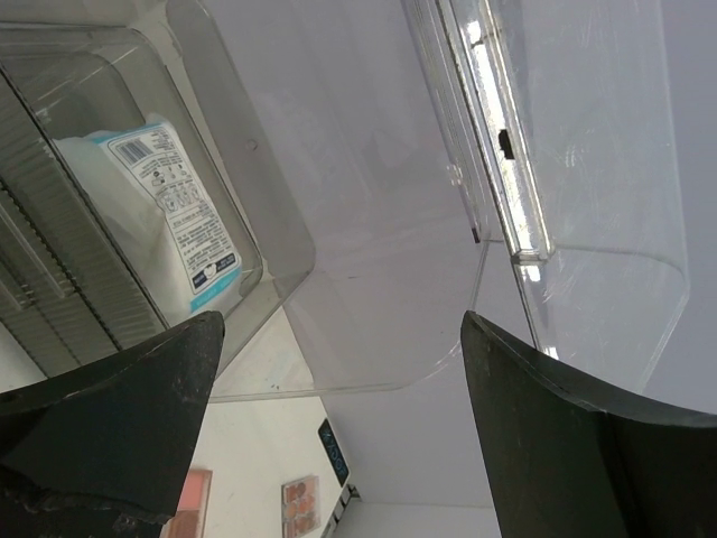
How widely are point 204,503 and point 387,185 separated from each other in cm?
36.0

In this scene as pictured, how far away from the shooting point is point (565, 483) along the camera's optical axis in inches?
3.01

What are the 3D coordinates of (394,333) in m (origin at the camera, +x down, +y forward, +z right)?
(0.034, 0.259, 0.021)

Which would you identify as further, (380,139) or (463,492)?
(463,492)

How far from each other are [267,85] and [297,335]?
19.7 cm

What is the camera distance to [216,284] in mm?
314

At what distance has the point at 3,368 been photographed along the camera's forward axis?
31.4 centimetres

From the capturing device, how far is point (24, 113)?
0.215 m

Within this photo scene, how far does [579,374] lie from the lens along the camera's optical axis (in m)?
0.092

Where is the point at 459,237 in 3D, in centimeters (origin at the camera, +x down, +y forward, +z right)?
(-2.8, 32.0, 7.4)

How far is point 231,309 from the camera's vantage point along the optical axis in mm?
354

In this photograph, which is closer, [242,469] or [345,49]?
[345,49]

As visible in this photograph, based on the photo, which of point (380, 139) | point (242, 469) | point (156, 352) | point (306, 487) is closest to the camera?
point (156, 352)

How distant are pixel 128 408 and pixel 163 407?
0.053 ft

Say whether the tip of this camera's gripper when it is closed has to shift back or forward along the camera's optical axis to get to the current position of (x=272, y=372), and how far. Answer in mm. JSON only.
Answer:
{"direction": "forward", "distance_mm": 126}

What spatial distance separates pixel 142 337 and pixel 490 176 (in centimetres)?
24.7

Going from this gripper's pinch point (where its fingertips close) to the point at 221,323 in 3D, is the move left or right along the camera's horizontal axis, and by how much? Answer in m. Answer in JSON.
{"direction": "left", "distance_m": 0.042}

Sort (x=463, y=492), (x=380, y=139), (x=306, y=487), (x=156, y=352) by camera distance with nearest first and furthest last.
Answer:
(x=156, y=352), (x=380, y=139), (x=306, y=487), (x=463, y=492)

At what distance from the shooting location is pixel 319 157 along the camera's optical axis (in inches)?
13.90

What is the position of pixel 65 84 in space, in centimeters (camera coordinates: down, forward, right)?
(-15.1, 34.2, -23.2)

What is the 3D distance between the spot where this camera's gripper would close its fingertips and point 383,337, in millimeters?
114

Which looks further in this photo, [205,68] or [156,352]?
[205,68]

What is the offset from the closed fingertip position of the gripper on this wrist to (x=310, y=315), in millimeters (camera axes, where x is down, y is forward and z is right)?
(13, 175, -29)

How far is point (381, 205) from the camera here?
0.345 meters

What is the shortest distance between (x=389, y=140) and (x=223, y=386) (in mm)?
204

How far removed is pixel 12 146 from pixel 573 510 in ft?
0.939

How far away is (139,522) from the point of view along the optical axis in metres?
0.096
